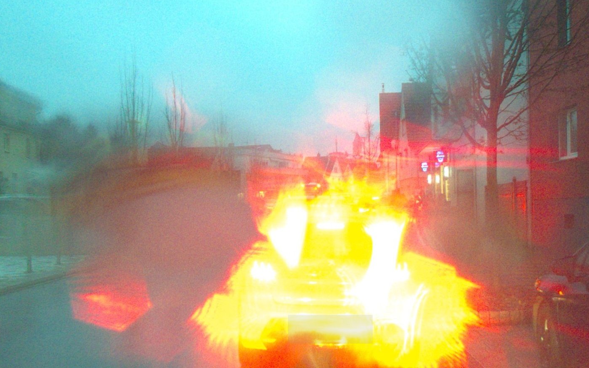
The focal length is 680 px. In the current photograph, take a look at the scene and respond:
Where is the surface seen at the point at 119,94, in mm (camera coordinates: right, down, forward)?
(-6337, -3078, 25090)

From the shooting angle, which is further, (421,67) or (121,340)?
(421,67)

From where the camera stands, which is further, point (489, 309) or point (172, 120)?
point (172, 120)

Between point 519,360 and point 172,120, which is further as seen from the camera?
point 172,120

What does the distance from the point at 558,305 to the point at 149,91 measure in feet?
70.5

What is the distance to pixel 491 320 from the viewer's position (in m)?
8.29

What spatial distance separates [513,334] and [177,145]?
25.3m

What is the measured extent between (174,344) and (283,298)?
77.6 inches

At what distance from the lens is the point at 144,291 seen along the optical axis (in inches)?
463

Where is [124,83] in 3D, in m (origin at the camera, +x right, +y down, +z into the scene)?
(-6.18, -3.48, 25.13)

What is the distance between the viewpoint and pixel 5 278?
44.1ft

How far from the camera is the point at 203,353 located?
6.89m

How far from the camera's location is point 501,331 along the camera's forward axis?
27.1 ft

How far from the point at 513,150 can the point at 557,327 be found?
62.1 ft

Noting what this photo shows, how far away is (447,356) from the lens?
674cm

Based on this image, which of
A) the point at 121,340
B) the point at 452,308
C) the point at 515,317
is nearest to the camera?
the point at 121,340

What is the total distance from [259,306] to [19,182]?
162ft

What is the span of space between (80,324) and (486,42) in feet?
21.2

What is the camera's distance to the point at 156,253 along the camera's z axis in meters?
19.7

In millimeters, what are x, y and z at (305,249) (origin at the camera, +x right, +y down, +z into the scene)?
(99, 547, 5907)

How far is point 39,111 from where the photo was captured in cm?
5895

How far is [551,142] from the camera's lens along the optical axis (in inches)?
667

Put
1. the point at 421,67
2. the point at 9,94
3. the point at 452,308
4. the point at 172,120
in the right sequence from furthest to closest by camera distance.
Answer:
the point at 9,94
the point at 172,120
the point at 421,67
the point at 452,308
